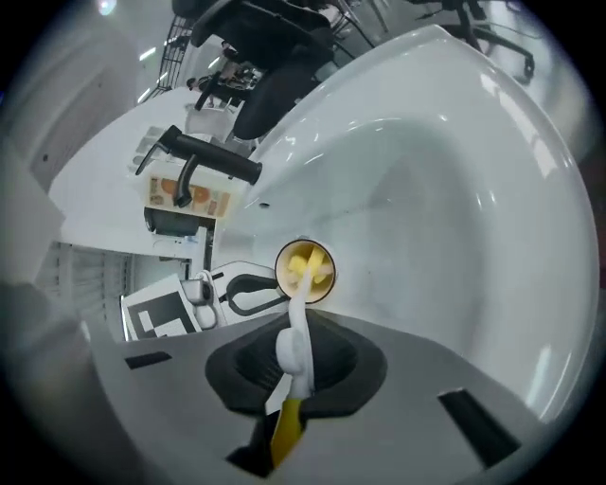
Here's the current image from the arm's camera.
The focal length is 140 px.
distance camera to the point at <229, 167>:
0.22 metres
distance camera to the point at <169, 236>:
1.31 metres
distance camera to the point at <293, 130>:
0.19 metres
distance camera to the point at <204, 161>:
0.19 metres
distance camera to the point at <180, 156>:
0.17 metres
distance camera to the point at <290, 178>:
0.21 metres
